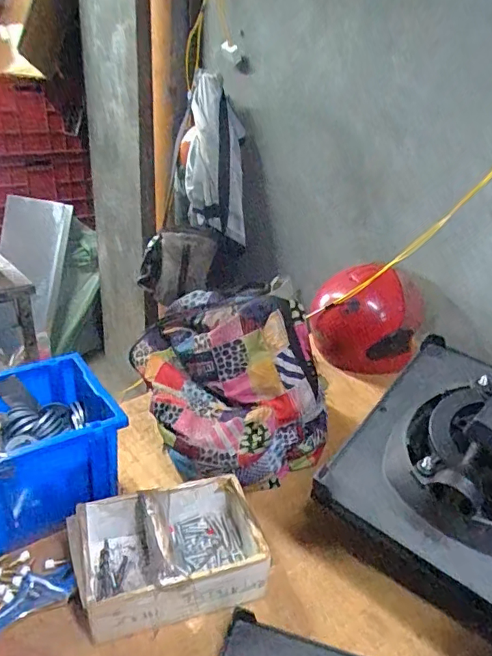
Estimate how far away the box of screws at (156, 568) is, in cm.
64.7
